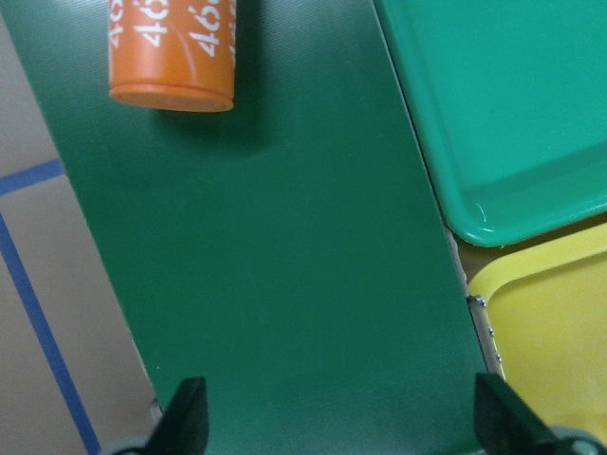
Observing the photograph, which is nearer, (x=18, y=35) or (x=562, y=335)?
(x=18, y=35)

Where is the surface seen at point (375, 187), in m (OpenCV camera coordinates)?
(0.030, -0.018, 0.192)

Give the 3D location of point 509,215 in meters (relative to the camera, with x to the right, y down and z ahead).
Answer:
(0.113, -0.007, 0.244)

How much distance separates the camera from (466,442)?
20.8cm

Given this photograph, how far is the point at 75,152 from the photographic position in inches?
7.58

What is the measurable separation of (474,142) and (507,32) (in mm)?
63

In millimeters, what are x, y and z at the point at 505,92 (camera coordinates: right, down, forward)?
(115, -77, 252)

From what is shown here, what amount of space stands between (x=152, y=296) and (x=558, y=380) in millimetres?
248

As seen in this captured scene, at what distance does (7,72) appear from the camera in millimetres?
258

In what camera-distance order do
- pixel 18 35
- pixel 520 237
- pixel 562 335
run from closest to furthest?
pixel 18 35
pixel 520 237
pixel 562 335

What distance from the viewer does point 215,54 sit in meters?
0.153

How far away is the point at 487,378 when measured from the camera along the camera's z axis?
13.8cm

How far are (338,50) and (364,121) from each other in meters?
0.031

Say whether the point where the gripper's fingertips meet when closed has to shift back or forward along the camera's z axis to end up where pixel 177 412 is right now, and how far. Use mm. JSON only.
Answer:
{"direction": "back", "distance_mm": 38}

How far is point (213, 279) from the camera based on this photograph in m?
0.199

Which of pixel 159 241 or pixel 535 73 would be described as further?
pixel 535 73

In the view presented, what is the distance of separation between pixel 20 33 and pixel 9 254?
0.146m

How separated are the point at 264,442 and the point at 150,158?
5.56 inches

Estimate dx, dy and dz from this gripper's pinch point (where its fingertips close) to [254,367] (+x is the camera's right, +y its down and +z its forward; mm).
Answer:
(-35, 7, 44)

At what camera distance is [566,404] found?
10.88 inches

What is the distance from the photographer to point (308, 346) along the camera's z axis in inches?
7.98

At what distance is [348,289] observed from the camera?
19.9 cm

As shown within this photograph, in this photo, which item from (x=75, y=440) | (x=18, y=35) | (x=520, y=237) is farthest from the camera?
(x=75, y=440)

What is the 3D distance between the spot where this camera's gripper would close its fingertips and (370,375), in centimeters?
4.9

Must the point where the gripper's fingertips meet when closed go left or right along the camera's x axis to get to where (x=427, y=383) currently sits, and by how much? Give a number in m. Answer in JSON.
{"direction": "right", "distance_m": 0.045}

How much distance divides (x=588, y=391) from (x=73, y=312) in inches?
12.89

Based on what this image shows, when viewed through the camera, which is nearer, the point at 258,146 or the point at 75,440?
the point at 258,146
